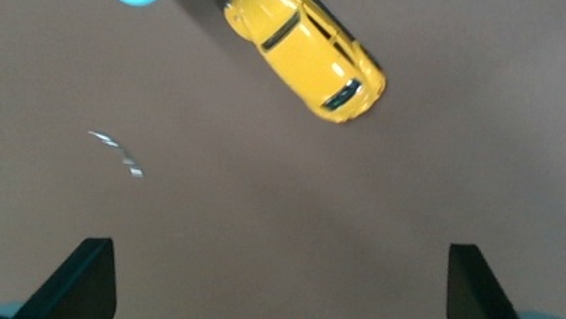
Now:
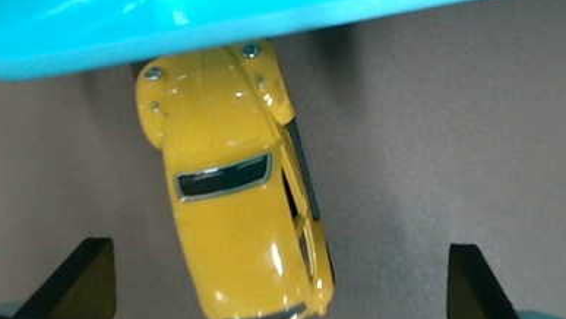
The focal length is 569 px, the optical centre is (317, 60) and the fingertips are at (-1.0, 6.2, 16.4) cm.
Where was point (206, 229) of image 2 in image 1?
[282, 62]
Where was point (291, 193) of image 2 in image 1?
[320, 25]
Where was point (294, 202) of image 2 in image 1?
[324, 29]
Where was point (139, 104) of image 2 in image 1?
[229, 21]
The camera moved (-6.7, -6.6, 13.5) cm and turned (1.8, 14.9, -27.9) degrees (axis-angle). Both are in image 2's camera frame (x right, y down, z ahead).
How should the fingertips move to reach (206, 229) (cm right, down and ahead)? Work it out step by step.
In image 1: (282, 62)
Lens distortion: small
Without the rotation = (282, 62) rotated by (-1.8, -14.9, 27.9) degrees = (133, 26)
Parallax in y = 26 − 229 = -203 px
Pixels from centre = 26 − 60 = -34 px
Depth = (focal length × move down − pixels from centre × move ahead) / parallax = (569 × (-6.6) − (-34) × 13.5) / (-203) = (-3755.4 − (-459)) / (-203) = -3296.4 / (-203) = 16.2 cm
Right of the camera = (x − centre x) × depth / focal length = (206 − 317) × 16.2 / 569 = -3.2 cm
Down from the camera = (y − centre y) × depth / focal length = (229 − 60) × 16.2 / 569 = 4.8 cm
From the fingertips = (right, down, depth) − fingertips = (-3.2, 4.8, 16.2) − (-1.0, 6.2, 16.4) = (-2.2, -1.4, -0.2) cm
Between the fingers? maybe
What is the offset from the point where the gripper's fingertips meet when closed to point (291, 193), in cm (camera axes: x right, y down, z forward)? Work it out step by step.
In image 1: (320, 25)
Lens distortion: small
Without the rotation = (320, 25) rotated by (-1.8, -14.9, 27.9) degrees = (187, 11)
Parallax in y = 11 − 193 = -182 px
Pixels from centre = 11 − 60 = -49 px
Depth = (focal length × move down − pixels from centre × move ahead) / parallax = (569 × (-6.6) − (-49) × 13.5) / (-182) = (-3755.4 − (-661.5)) / (-182) = -3093.9 / (-182) = 17.0 cm
Right of the camera = (x − centre x) × depth / focal length = (291 − 317) × 17.0 / 569 = -0.8 cm
Down from the camera = (y − centre y) × depth / focal length = (193 − 60) × 17.0 / 569 = 4.0 cm
From the fingertips = (right, down, depth) − fingertips = (-0.8, 4.0, 17.0) − (-1.0, 6.2, 16.4) = (0.2, -2.2, 0.6) cm
Between the fingers? no
